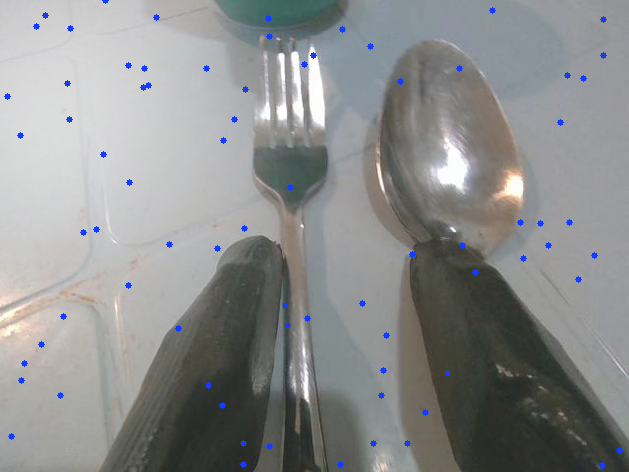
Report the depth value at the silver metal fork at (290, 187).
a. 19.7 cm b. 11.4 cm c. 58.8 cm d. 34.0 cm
b
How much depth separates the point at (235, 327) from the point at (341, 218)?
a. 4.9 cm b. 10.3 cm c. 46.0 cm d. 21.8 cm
a
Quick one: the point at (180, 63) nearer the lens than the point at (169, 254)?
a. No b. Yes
a
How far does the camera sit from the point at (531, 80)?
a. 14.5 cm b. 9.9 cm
a
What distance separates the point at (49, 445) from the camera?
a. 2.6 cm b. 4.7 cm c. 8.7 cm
c
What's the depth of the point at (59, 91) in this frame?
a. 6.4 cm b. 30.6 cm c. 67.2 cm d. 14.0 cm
d
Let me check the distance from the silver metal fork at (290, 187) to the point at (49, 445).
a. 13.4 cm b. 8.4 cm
b
